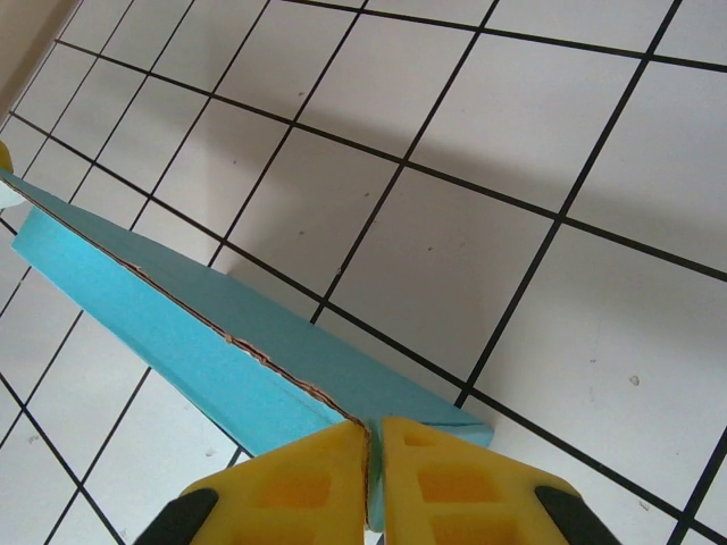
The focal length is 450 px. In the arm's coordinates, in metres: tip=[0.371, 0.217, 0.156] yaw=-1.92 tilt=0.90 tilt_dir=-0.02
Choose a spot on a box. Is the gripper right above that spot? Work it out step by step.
Box: pixel (170, 319)
Going straight down, the gripper lands at: (484, 446)
Gap right in the image ≈ -0.073 m
Gap up in the image ≈ 0.039 m
Image right, in the arm's axes = (cos(yaw), sin(yaw)) = (cos(-1.92), sin(-1.92)) = (-0.342, -0.940)
Image up, in the arm's axes = (-sin(yaw), cos(yaw)) = (0.940, -0.342)
Move = gap right * image right + gap up * image up = -0.073 * (-0.342, -0.940) + 0.039 * (0.940, -0.342) = (0.062, 0.055) m
Goal = tip + move = (0.371, 0.217) + (0.062, 0.055) = (0.433, 0.272) m
Distance to move = sqrt(0.062^2 + 0.055^2) = 0.083 m
Lined up (within 0.02 m)? 0.083 >= 0.02, so no
